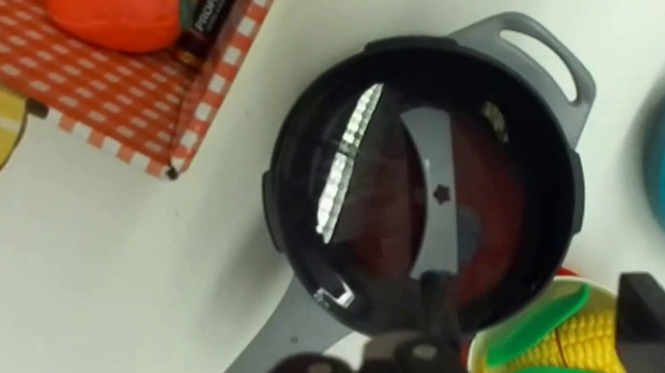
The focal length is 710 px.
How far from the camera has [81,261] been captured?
13.83 inches

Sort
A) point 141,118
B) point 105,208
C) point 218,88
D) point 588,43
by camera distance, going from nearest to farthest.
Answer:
point 218,88 < point 141,118 < point 588,43 < point 105,208

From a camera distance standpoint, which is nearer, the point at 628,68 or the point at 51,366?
the point at 628,68

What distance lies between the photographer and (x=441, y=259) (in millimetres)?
273

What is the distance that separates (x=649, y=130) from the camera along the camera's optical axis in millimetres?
319

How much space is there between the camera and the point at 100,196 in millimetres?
344

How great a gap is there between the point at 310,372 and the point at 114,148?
0.147 meters

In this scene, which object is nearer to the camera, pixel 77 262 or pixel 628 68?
pixel 628 68

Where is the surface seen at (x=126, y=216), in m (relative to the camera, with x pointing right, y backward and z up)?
(-0.096, -0.345, -0.015)

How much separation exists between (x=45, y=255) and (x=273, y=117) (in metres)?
0.129

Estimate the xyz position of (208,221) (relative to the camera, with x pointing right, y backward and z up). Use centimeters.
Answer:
(-5.8, -34.2, -1.7)

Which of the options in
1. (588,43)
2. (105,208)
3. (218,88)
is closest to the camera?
(218,88)

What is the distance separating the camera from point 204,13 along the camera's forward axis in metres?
0.304

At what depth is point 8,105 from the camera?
9.38 inches

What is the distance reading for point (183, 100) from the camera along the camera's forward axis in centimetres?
28.6

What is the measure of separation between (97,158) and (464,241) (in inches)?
6.93

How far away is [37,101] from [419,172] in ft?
0.435

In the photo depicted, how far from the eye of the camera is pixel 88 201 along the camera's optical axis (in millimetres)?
345

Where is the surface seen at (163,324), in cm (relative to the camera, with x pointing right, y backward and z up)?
(-8.2, -35.5, -6.8)

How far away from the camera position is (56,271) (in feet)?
1.160

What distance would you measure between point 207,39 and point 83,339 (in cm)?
16.4

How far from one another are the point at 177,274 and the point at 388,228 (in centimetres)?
12.4

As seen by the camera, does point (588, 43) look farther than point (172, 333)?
No
